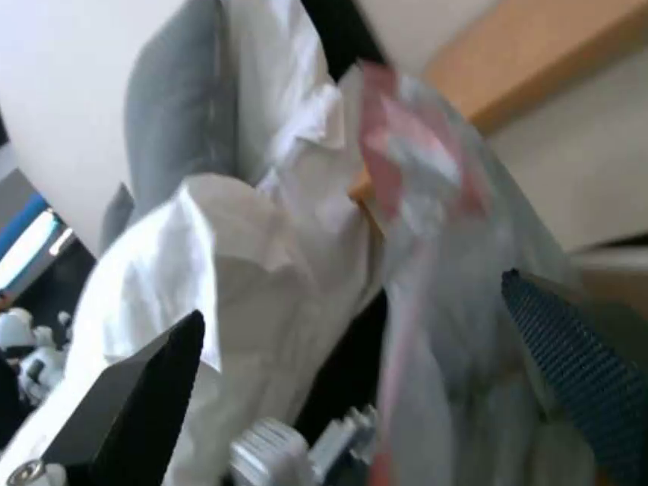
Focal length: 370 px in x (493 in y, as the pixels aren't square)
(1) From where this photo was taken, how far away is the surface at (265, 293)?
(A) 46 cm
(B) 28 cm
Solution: A
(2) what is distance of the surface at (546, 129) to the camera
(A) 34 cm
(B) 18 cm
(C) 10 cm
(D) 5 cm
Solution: A
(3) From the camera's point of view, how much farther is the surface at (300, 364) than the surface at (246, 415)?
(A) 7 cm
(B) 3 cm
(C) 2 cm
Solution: A
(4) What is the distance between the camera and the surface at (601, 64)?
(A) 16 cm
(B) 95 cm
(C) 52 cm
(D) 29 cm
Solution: D
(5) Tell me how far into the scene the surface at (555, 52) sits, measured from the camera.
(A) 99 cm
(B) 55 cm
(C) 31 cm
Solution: C
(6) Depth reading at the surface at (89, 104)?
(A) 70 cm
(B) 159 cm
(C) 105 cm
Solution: B
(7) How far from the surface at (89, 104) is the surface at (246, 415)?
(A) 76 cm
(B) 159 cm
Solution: B
